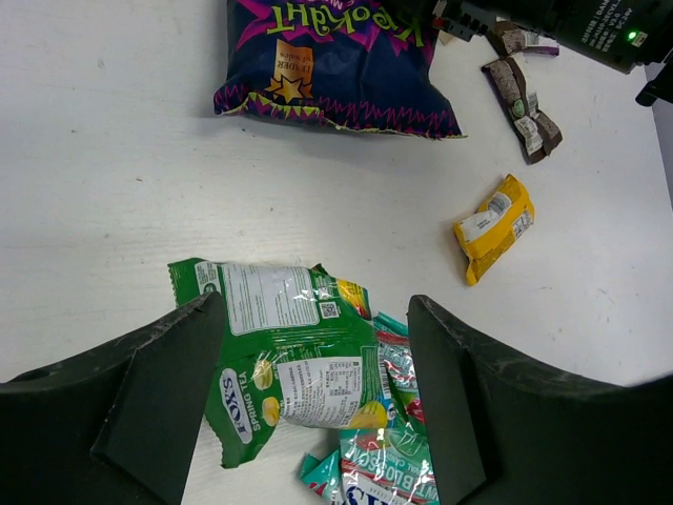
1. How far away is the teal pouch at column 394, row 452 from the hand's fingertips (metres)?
~0.218 m
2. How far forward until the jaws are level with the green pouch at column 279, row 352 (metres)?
~0.032 m
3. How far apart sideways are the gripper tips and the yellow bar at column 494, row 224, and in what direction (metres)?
Right 0.167 m
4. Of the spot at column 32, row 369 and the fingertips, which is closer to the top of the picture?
The fingertips
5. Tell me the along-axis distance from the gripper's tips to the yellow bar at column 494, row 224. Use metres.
~0.199 m
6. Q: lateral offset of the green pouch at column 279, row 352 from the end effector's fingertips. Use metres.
Left 0.025 m
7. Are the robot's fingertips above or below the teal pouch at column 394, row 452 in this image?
Above
